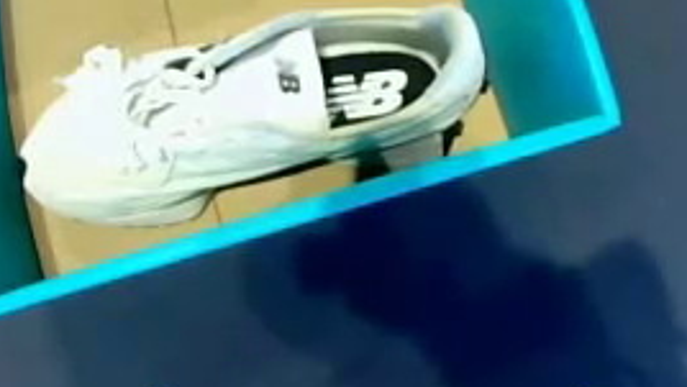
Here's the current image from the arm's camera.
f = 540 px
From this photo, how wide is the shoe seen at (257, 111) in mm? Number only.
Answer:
77
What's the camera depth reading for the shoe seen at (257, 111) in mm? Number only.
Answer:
261
